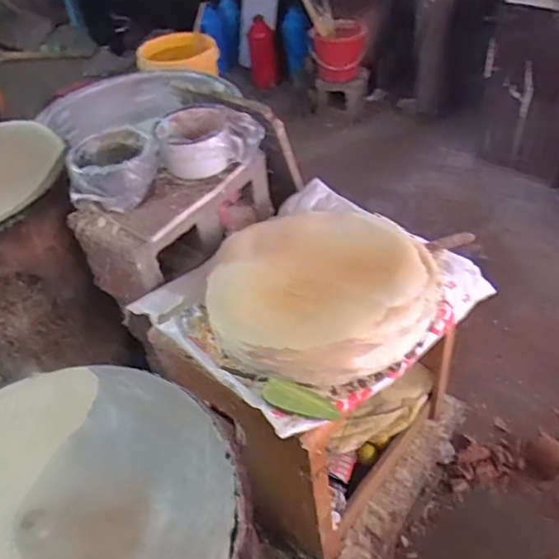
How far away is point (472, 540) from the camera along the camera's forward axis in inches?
49.65

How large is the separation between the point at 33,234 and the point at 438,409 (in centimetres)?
97.7

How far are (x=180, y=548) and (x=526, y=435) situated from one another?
4.002 ft

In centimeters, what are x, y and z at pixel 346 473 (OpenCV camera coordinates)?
(14.5, 42.0, 116.2)

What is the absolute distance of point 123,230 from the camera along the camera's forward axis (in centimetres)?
97.0

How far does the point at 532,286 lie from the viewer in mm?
1799

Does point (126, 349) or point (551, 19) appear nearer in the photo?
point (126, 349)

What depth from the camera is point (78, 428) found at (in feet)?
1.897

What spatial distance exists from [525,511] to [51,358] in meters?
1.168

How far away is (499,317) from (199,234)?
1086mm

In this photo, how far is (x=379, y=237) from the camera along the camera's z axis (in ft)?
3.177

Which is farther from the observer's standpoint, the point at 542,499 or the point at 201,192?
the point at 542,499

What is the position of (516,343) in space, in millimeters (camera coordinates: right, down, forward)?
(726, 197, 1644)

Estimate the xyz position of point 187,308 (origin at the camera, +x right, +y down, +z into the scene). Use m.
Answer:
(-0.166, 0.052, 0.963)

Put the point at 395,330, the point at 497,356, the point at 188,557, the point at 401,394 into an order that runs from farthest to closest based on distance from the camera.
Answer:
the point at 497,356 > the point at 401,394 > the point at 395,330 > the point at 188,557

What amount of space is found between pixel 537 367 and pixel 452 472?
17.12 inches

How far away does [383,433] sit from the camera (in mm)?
1211

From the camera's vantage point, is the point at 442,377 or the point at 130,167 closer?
the point at 130,167

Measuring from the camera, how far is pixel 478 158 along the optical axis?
2.323m

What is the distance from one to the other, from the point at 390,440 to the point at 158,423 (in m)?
0.773

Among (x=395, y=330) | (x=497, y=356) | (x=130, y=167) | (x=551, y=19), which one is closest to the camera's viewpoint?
(x=395, y=330)

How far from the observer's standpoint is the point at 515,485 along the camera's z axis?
1.336 metres

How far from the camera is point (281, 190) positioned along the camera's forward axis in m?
1.224
